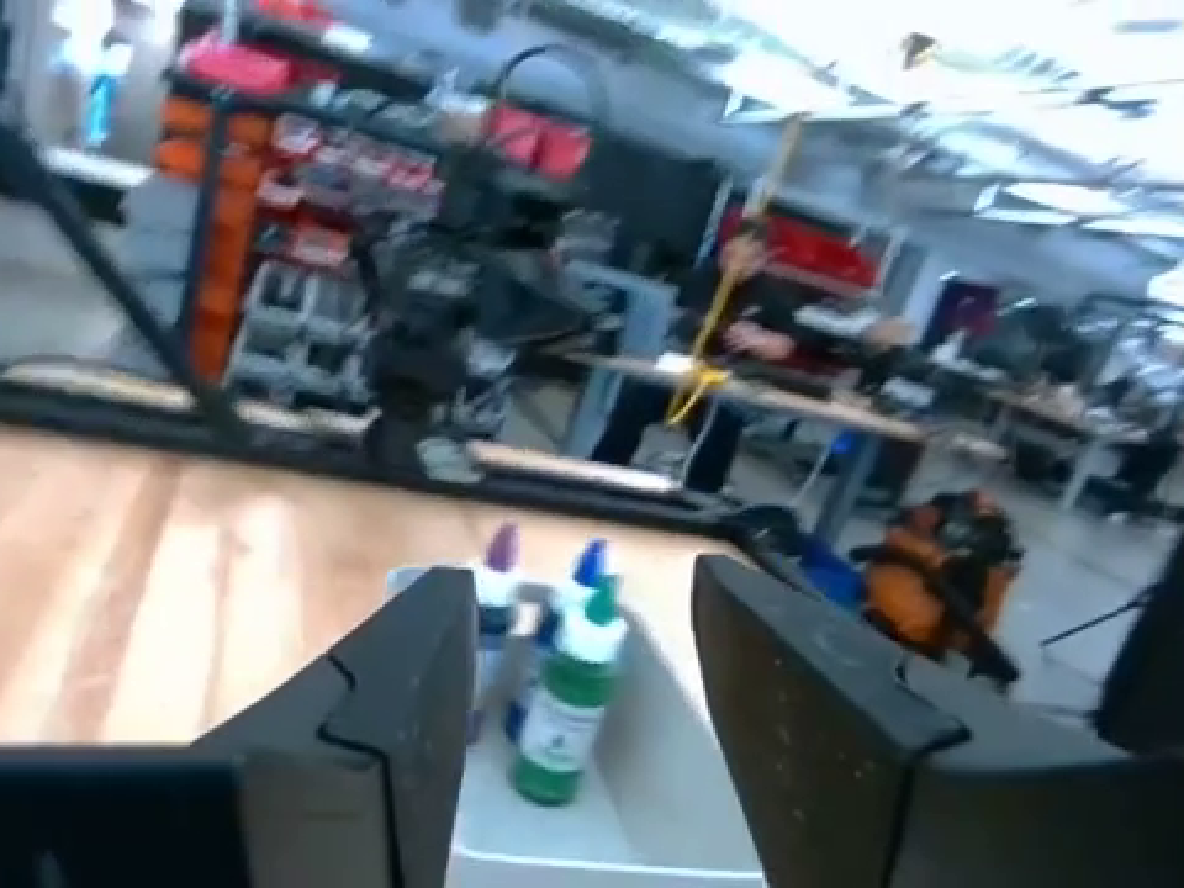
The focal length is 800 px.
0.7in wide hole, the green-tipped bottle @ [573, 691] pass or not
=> no
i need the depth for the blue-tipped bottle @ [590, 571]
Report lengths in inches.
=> 15.7
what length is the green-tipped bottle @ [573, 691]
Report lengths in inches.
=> 4.5
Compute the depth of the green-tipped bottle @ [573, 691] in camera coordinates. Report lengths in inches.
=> 14.6
